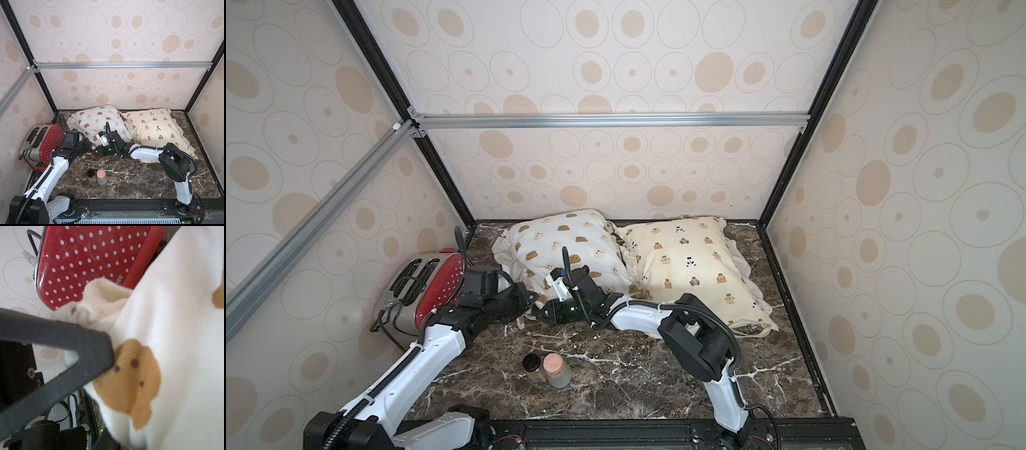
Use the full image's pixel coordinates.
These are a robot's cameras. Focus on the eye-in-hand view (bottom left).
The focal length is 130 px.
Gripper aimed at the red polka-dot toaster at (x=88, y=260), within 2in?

No.

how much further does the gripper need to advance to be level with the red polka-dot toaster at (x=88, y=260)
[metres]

0.210m more.

